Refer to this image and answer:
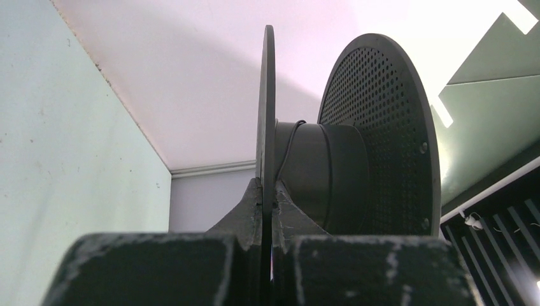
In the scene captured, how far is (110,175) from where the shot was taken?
58.6 centimetres

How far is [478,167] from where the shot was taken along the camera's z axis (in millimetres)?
1855

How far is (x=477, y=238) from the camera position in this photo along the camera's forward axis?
2.216 meters

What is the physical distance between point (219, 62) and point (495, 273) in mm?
2621

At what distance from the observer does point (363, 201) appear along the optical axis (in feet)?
0.524

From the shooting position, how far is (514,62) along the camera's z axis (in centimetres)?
104.7

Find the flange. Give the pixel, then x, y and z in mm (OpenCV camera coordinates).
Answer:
(268,95), at (-1, -23, 110)

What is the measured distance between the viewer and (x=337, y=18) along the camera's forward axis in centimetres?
59.7

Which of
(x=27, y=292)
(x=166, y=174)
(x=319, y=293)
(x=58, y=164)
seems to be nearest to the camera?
(x=319, y=293)

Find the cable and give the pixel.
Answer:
(290, 142)

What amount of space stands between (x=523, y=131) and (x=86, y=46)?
1.996 m

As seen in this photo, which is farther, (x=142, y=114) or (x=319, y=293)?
(x=142, y=114)

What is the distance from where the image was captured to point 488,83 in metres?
1.134

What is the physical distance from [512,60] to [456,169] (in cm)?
99.4

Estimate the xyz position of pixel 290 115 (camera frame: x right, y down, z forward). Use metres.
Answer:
(0.059, -0.118, 0.863)

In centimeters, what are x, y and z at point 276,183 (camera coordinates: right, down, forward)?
(0.2, 1.5, 14.1)

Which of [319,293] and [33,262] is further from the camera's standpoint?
[33,262]

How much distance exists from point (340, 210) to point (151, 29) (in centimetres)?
57.1

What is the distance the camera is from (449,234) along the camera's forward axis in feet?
8.162
